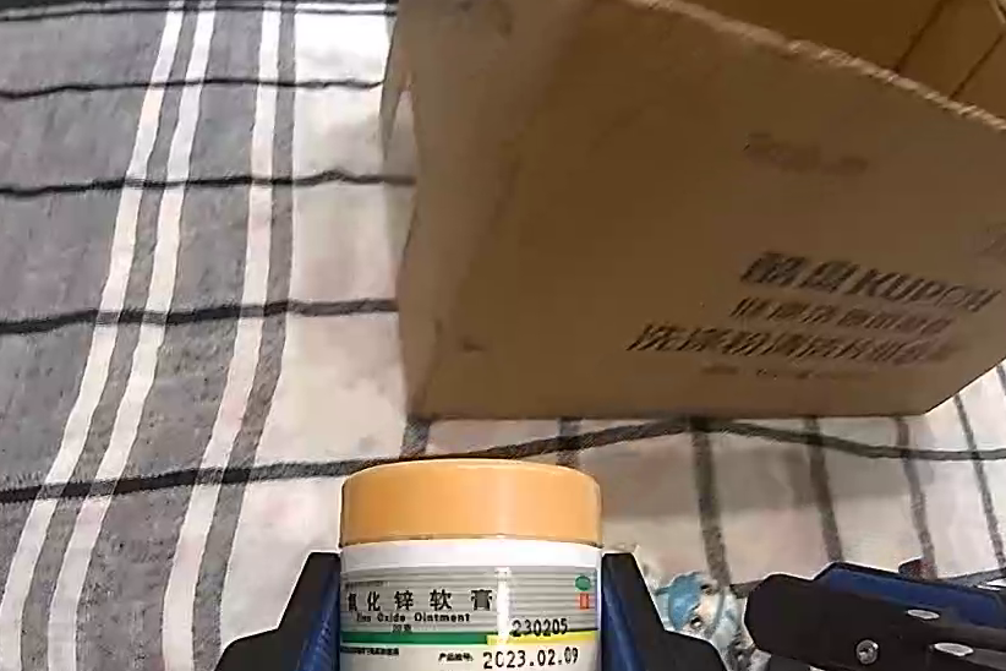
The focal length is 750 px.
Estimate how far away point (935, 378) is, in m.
0.250
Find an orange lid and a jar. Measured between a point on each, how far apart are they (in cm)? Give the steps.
Orange lid: at (405, 501), depth ≈ 9.8 cm
Jar: at (466, 561), depth ≈ 9.4 cm
Offset across the image ≈ 1.1 cm
Depth offset = 9.8 − 9.4 = 0.4 cm
Distance = √(offset across the image² + depth offset²) = √(1.1² + 0.4²) = 1.2 cm
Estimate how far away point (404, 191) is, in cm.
23.9
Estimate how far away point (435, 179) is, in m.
0.191
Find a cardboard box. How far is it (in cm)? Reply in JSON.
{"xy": [745, 147], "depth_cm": 13.4}
